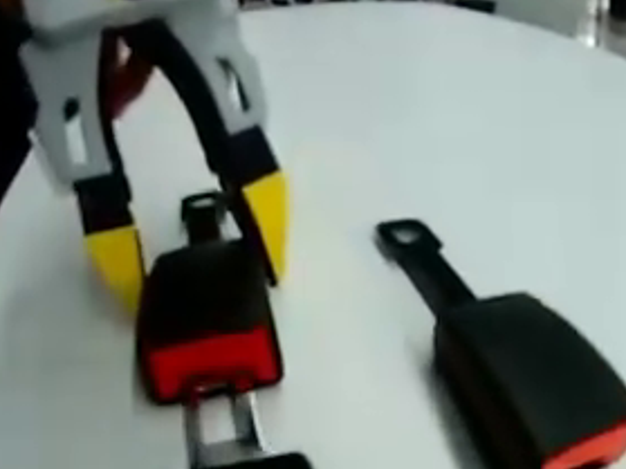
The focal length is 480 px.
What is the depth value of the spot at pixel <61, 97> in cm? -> The range from the camera to the spot at pixel <61, 97> is 15.8 centimetres.
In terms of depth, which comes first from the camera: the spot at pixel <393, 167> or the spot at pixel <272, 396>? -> Between the spot at pixel <393, 167> and the spot at pixel <272, 396>, the one that comes first in depth is the spot at pixel <272, 396>.
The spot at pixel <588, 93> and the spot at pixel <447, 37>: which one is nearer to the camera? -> Between the spot at pixel <588, 93> and the spot at pixel <447, 37>, the one that comes first in depth is the spot at pixel <588, 93>.
